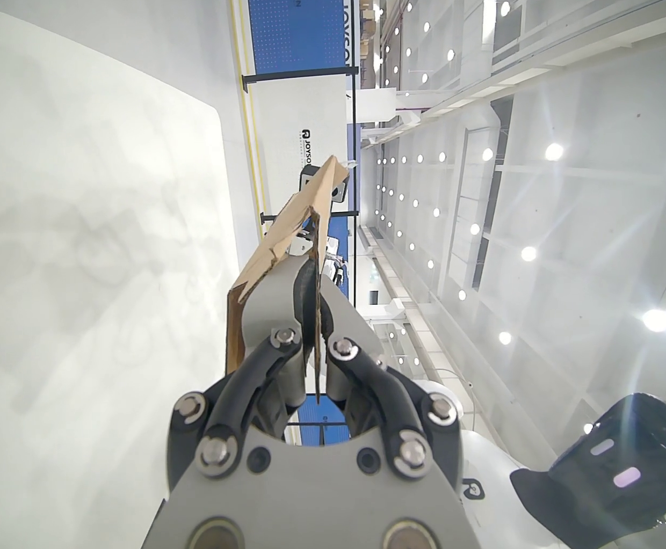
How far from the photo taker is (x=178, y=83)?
4.651 feet

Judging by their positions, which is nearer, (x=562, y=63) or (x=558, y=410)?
(x=562, y=63)

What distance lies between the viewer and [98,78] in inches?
9.91

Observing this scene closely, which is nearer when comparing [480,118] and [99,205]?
[99,205]

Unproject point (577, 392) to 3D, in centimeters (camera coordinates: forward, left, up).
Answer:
(336.8, -330.1, -157.7)

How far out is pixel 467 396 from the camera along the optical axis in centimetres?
515.6

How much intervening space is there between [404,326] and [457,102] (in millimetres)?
4966

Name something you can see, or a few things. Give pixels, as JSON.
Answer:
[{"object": "single cardboard panel", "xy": [288, 227]}]

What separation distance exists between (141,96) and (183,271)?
269mm

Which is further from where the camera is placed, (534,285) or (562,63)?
(534,285)

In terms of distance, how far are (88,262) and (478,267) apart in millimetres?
5937

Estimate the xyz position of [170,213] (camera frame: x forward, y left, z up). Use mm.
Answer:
(401, 265, 100)

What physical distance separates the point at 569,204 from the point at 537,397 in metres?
2.881

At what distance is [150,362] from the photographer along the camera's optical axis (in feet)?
1.129

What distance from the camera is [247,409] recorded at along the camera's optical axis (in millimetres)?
68

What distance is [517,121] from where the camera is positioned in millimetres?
4135

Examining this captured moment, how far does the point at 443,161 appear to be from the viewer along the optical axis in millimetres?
5969

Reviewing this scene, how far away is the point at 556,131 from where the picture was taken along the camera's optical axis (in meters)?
3.542
